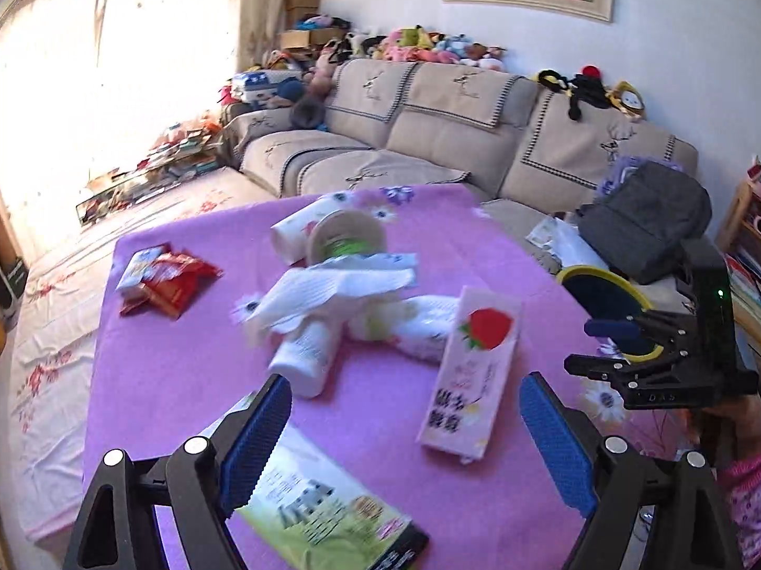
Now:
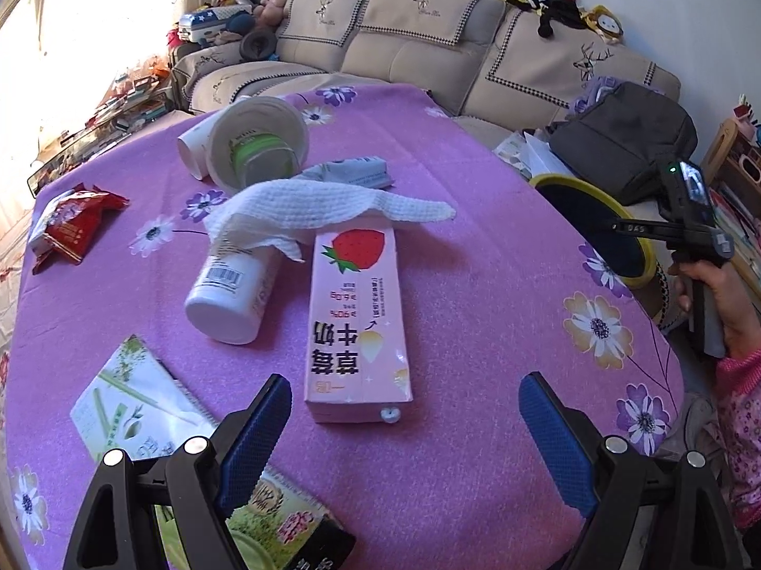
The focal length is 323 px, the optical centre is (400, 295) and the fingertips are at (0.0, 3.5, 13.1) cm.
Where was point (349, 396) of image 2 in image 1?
[446, 445]
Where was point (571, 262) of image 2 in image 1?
[588, 349]
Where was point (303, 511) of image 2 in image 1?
[396, 518]
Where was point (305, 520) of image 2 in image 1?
[397, 524]
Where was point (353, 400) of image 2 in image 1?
[448, 448]
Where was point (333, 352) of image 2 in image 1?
[445, 413]
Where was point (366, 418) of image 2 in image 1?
[449, 459]
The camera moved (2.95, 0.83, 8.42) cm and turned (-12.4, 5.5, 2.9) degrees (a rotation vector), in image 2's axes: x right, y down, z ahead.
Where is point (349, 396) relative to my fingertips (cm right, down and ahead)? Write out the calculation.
Match in image 1: (446, 445)
Lens distortion: too large to triangulate
Depth by eye ≈ 13.6 cm
Right of the camera ≈ -2.3 cm
Down from the camera ≈ 4.5 cm
From the fingertips = (right, down, depth) - fingertips = (-2.3, 4.5, 13.6) - (0.0, 3.5, 13.1) = (-2.3, 1.0, 0.5) cm
Is that point where the fingertips would close? maybe
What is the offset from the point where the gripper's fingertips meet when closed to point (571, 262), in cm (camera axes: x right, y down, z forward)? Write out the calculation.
Match in image 1: (588, 349)
Lens distortion: too large to triangulate
Depth by eye ≈ 26.8 cm
Right of the camera ≈ 15.8 cm
Down from the camera ≈ -3.0 cm
From the fingertips = (right, down, depth) - fingertips = (15.8, -3.0, 26.8) - (0.0, 3.5, 13.1) = (15.8, -6.5, 13.7) cm
Is that point where the fingertips would close? no
